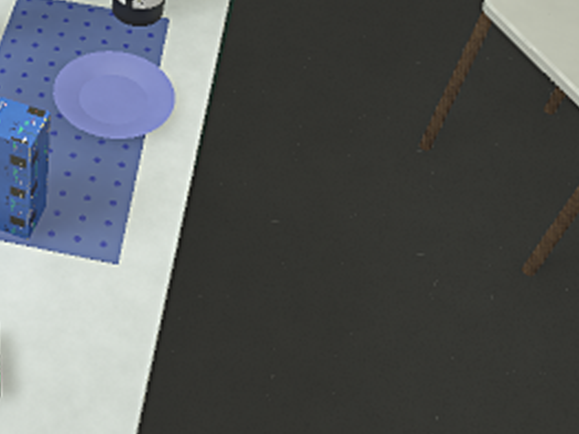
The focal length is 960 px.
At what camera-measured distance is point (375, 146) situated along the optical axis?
2433 millimetres

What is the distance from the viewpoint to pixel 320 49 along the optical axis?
2.61 meters

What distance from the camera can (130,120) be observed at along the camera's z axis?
1.42 m

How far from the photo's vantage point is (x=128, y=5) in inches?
59.76

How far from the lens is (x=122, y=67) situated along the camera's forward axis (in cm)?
147.2

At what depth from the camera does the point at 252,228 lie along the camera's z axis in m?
2.19

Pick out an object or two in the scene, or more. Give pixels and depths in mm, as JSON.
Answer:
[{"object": "plate", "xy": [113, 95], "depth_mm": 1439}, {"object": "box", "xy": [14, 166], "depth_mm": 1138}]

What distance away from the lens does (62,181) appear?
52.07 inches
